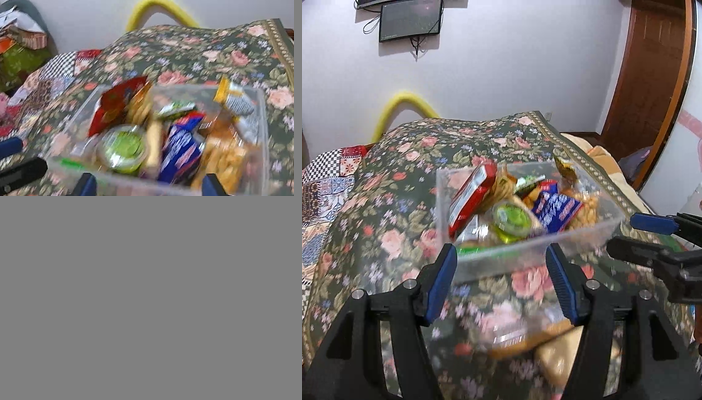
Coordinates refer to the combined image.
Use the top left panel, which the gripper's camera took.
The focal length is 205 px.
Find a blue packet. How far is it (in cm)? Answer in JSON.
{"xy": [180, 146], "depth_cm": 20.5}
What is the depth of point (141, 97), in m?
0.261
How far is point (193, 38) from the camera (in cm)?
58.7
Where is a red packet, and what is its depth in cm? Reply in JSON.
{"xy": [117, 103], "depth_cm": 25.6}
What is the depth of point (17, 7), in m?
1.152
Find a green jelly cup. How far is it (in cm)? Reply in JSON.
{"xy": [124, 146], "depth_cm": 23.2}
